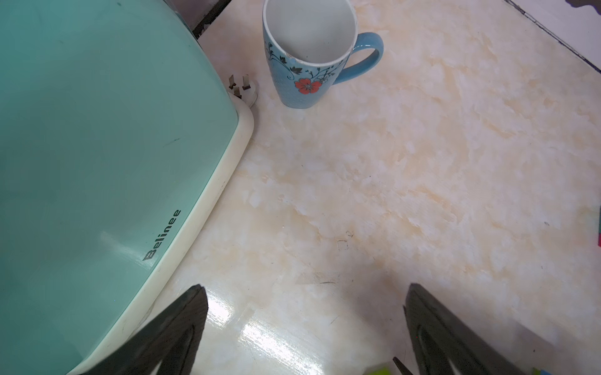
1. my fingertips and the blue floral ceramic mug located at (305, 81): how far apart? Answer in a sentence.
I estimate 16.3 cm.
